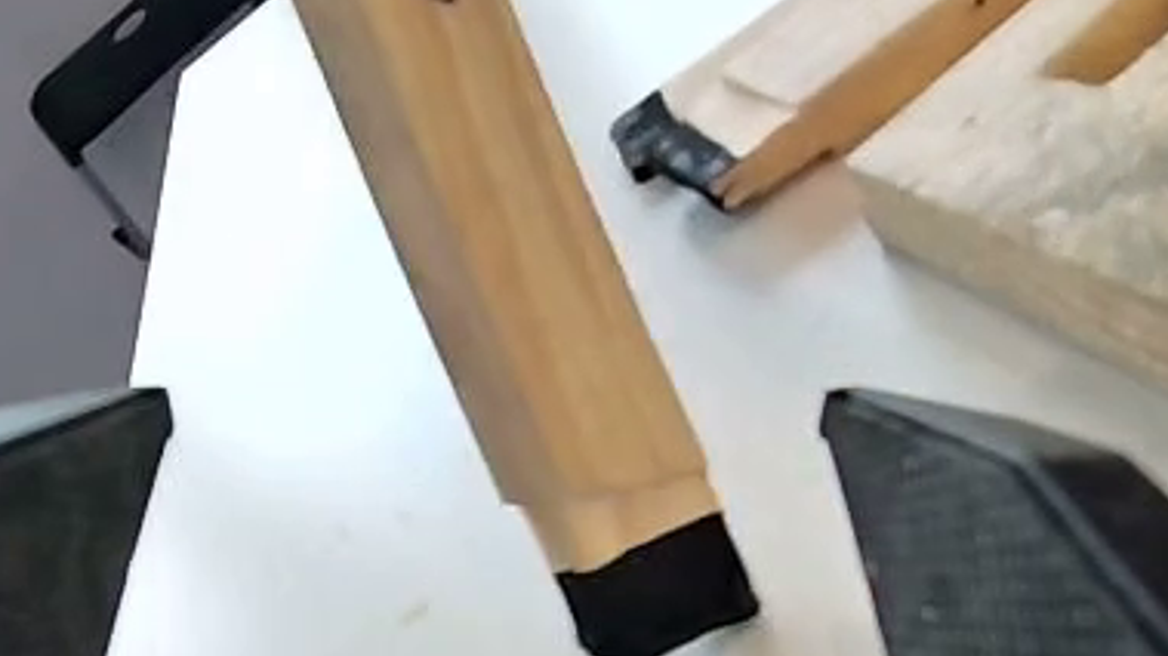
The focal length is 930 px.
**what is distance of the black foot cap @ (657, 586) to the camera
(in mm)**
153

